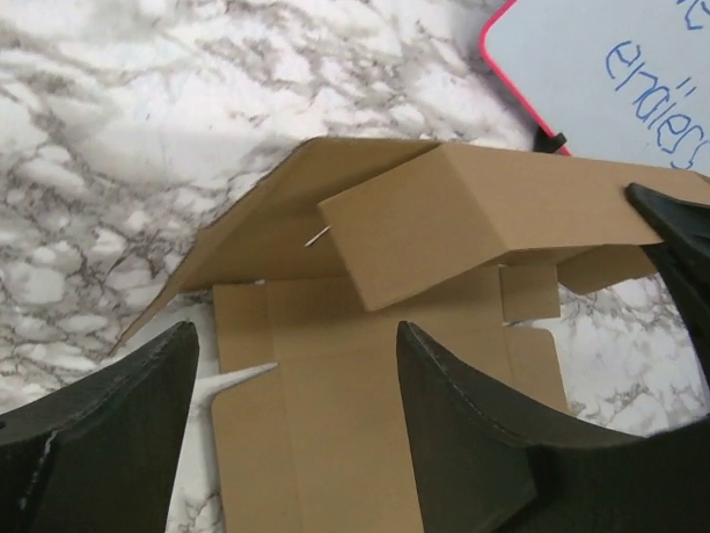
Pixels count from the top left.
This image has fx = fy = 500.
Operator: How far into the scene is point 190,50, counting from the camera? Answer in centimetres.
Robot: Approximately 36.0 centimetres.
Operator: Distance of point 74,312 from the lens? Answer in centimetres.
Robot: Roughly 28.1 centimetres.
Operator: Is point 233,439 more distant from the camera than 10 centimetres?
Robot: yes
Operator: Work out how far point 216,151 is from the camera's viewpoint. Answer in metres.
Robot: 0.357 metres from the camera.
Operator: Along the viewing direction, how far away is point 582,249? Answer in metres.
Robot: Estimated at 0.231 metres.
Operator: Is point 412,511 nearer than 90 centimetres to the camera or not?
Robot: yes
